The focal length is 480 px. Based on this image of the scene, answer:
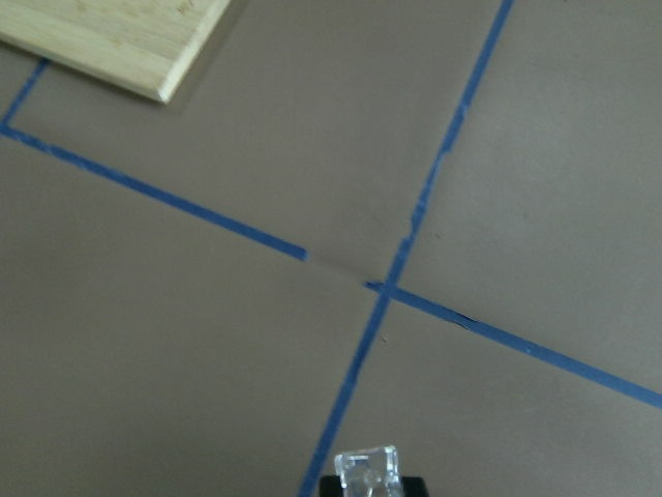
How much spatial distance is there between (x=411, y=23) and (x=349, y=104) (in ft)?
0.344

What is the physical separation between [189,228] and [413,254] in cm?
19.0

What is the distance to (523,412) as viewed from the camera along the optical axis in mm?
348

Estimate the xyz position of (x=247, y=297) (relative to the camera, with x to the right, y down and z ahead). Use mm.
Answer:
(-69, 41, 388)

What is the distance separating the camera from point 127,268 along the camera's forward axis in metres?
0.403

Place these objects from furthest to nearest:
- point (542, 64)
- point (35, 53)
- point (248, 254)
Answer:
1. point (35, 53)
2. point (542, 64)
3. point (248, 254)

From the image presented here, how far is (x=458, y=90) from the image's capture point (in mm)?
430

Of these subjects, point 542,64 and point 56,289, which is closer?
point 56,289

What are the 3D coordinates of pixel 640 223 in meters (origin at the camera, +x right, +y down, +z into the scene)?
(0.247, -0.019, 0.383)

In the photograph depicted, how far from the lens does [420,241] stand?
39.1 centimetres

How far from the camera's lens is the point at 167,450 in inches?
14.08

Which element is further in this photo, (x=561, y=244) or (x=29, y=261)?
(x=29, y=261)

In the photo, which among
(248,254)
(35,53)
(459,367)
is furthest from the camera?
(35,53)

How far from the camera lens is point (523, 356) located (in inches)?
14.15

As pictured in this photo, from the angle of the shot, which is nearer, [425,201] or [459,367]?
[459,367]

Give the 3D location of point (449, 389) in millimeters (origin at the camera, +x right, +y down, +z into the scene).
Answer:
(87, 106, 356)

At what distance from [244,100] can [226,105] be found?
1.8 centimetres

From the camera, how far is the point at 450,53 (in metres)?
0.442

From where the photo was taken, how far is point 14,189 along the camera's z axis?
433 mm

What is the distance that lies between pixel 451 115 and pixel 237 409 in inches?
11.98

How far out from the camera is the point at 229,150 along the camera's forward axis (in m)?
0.429

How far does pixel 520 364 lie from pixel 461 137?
7.68 inches

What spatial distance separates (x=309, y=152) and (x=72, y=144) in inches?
8.73
